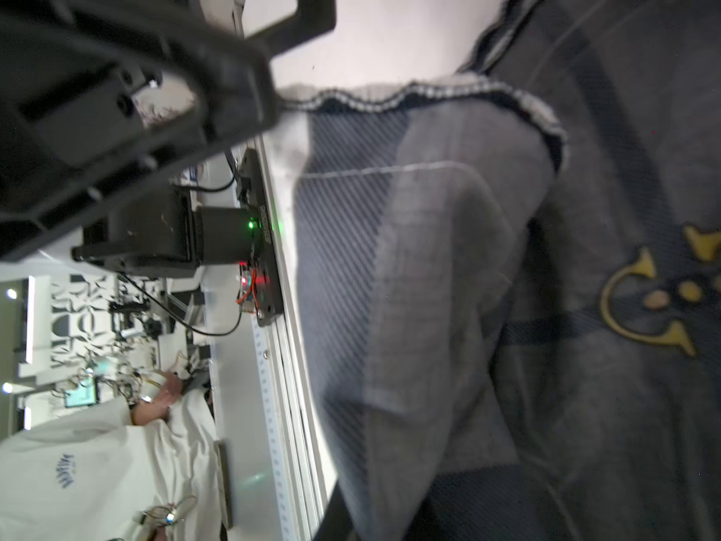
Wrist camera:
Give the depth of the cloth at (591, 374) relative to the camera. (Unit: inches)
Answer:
Roughly 3.8 in from the viewpoint.
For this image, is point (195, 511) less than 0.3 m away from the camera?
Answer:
no
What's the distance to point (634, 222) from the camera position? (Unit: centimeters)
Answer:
The camera is 8.4 cm from point (634, 222).
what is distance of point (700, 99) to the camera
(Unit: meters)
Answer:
It's about 0.072 m away.
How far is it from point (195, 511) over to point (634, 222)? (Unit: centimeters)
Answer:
Approximately 103.6 cm.
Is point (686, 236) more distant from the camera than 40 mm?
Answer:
yes
